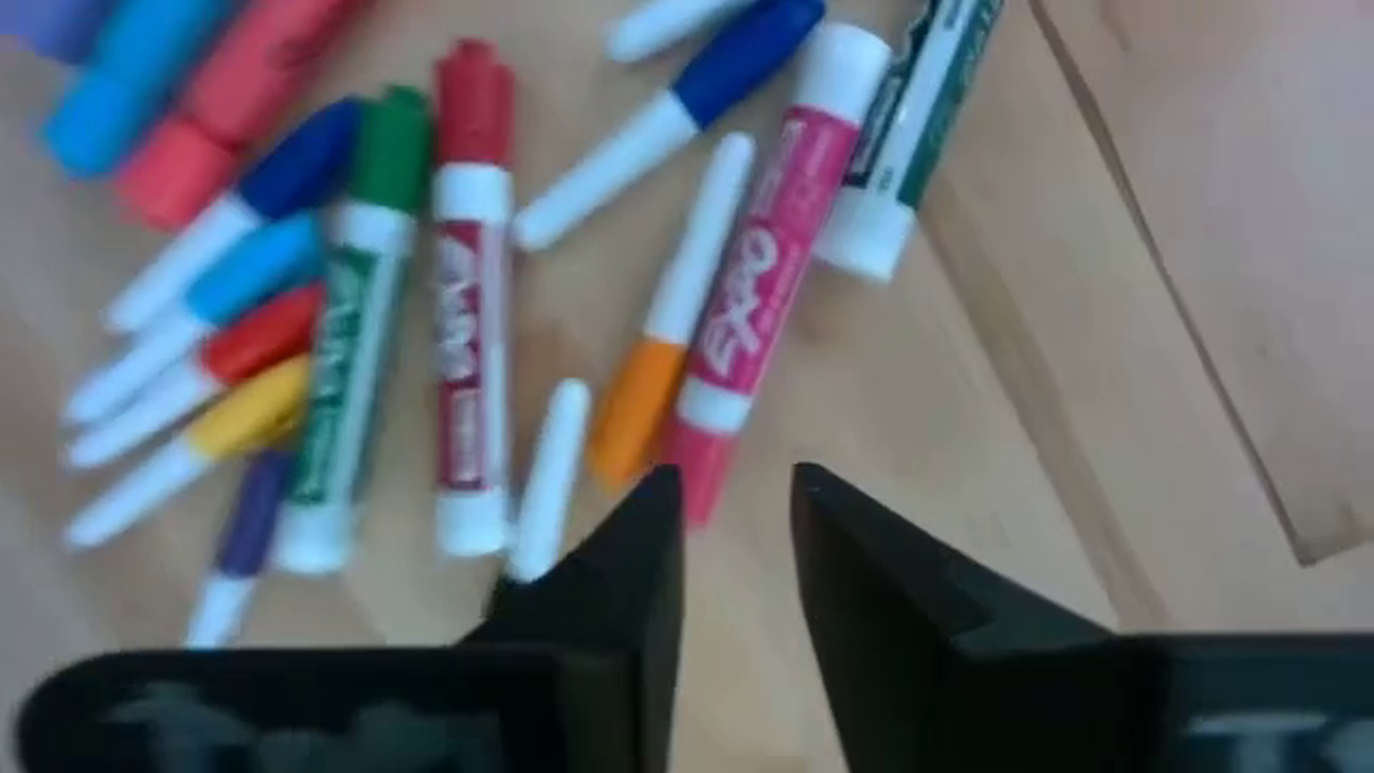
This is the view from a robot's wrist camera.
Imagine someone sliding the pink-and-white dry-erase marker at x=846, y=52 over to the green marker at x=374, y=228. Right or left, in the image?
(A) right
(B) left
Answer: B
To get the green marker at x=374, y=228 to the pink-and-white dry-erase marker at x=846, y=52, which way does it have to go in the frame: down or up?
(A) down
(B) up
Answer: B
